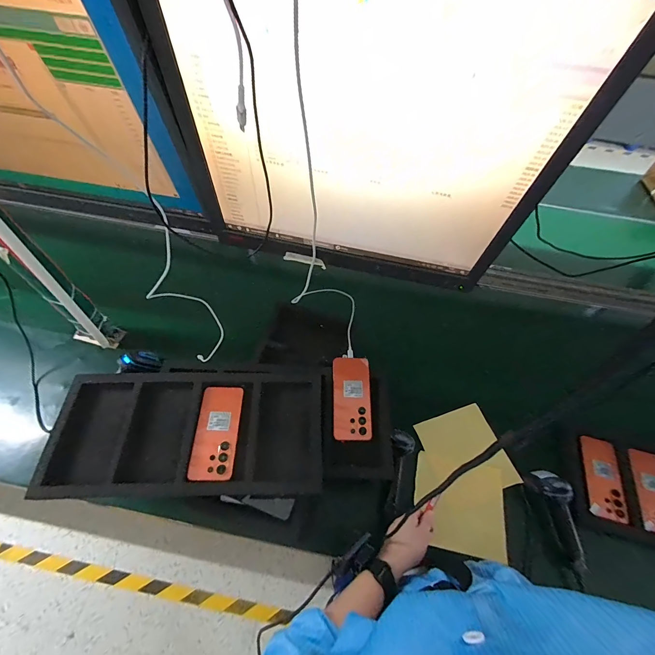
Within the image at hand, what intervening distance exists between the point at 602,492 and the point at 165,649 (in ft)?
4.532

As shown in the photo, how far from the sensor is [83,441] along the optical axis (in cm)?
56.9

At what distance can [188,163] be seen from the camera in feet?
1.201

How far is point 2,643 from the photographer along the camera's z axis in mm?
1048

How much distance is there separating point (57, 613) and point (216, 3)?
171.6 centimetres

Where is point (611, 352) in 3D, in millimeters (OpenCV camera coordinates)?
(659, 58, 736)

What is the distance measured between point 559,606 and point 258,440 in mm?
453

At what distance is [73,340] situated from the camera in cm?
83.0

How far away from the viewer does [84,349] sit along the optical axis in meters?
0.825

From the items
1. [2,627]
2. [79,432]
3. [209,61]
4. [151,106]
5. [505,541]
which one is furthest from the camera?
[2,627]

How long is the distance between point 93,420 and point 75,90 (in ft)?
1.706

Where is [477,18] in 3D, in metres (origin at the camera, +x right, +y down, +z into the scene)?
(0.118, -0.244, 0.251)

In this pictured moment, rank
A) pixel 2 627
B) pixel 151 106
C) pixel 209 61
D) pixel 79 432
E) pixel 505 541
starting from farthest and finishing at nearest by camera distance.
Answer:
pixel 2 627, pixel 505 541, pixel 79 432, pixel 151 106, pixel 209 61

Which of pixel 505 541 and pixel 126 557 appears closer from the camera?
pixel 505 541

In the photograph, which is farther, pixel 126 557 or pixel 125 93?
pixel 126 557

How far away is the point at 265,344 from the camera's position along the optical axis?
2.529 ft

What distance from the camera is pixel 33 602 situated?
3.624 feet

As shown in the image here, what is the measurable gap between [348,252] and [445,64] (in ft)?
0.720

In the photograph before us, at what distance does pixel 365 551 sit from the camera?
476mm

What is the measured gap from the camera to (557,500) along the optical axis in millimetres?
636

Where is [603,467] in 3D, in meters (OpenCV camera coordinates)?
(0.603, 0.306, 0.695)

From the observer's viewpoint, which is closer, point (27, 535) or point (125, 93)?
point (125, 93)

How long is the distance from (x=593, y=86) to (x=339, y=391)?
56.4cm
